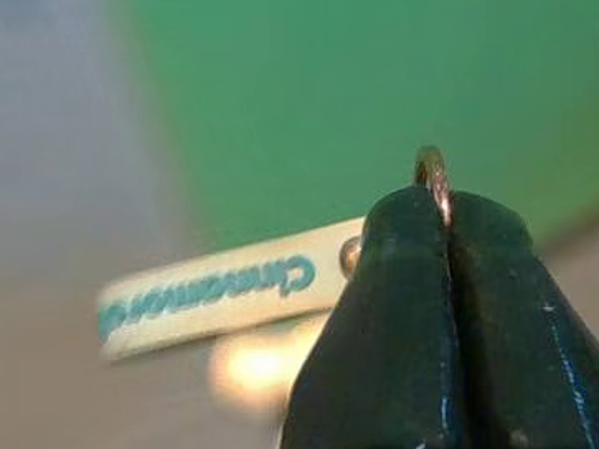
> how far away is the spot at (451, 243) from the camera in this shot
approx. 8.1 centimeters
> how far away is the spot at (159, 47) from the camera in this shot
approx. 22.2 centimeters
> how far away is the spot at (198, 144) from the camera in this shot
approx. 25.0 centimeters
> how far away is the spot at (565, 347) from the camera in this shot
approx. 6.1 centimeters
> how far away is the spot at (198, 170) from the camera in this shot
approx. 25.6 centimeters
> how far away is the spot at (198, 189) from the camera in this shot
approx. 26.1 centimeters
> Guess how far the spot at (193, 35) is from the lens.
approx. 22.4 centimeters
